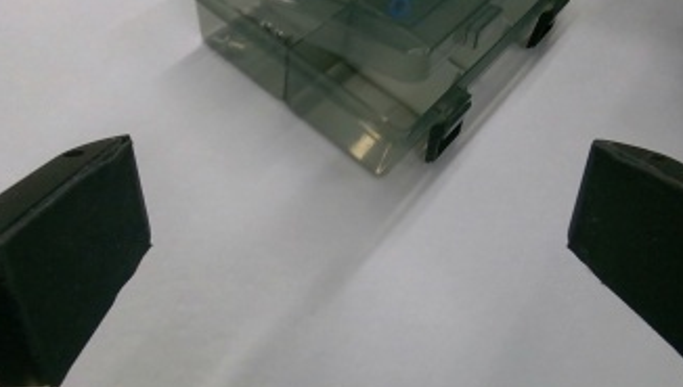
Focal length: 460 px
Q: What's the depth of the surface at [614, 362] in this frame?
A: 19 cm.
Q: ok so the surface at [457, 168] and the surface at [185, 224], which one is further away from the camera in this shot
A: The surface at [457, 168].
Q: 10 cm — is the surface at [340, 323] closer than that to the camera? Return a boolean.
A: False
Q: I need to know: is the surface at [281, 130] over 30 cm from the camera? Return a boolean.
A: False
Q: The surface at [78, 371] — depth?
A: 16 cm.
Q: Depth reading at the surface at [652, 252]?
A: 8 cm.
